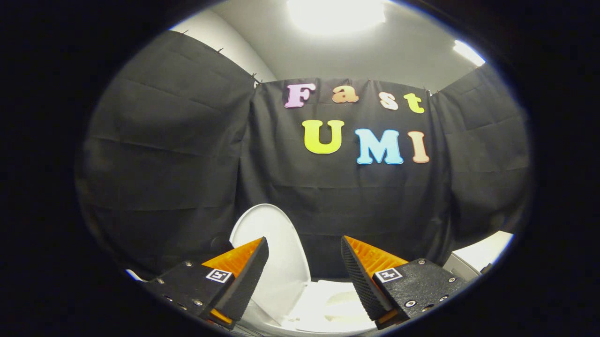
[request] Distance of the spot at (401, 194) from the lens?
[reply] 98.7 cm
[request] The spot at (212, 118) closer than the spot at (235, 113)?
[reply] Yep
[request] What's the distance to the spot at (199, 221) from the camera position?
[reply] 77.8 cm
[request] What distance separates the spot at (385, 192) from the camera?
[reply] 100.5 cm
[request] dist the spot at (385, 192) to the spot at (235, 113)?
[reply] 137.6 cm
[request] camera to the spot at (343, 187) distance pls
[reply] 104.7 cm
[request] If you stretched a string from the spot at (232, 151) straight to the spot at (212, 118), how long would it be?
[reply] 33.9 cm
